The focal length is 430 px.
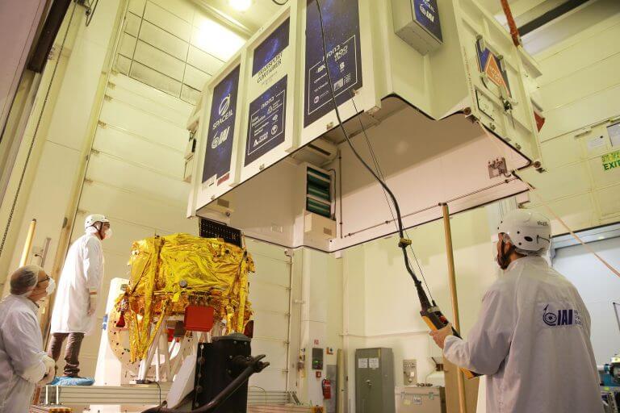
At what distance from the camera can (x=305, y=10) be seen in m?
3.87

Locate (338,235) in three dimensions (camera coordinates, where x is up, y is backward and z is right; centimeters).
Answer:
(-30, -441, 29)

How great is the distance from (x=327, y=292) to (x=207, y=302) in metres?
5.02

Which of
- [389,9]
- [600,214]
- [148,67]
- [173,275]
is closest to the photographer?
[389,9]

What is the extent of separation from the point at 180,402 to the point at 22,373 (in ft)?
5.96

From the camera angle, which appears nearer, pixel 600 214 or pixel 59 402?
pixel 59 402

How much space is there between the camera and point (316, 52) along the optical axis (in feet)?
11.4

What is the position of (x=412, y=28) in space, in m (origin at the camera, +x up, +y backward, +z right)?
(1.20, -2.90, 0.69)

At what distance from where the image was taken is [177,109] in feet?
25.5

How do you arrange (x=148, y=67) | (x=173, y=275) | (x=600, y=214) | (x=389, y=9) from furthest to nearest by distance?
(x=148, y=67)
(x=600, y=214)
(x=173, y=275)
(x=389, y=9)

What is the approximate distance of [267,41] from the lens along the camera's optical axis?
4.30 meters

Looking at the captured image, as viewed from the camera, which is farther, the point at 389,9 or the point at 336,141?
the point at 336,141

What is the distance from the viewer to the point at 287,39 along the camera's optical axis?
397 centimetres

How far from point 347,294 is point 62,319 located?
584cm

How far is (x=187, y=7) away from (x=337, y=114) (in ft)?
22.8

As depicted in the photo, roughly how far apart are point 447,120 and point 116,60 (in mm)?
6010

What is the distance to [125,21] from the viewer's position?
7.55m

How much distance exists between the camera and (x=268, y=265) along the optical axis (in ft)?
26.5

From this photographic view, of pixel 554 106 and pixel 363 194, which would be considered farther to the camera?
pixel 554 106

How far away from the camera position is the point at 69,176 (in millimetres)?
6082

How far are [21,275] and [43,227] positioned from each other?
2.64 m

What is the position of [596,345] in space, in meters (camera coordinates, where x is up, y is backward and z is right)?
(-1.95, -6.02, 4.01)

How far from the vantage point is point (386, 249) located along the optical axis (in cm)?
904
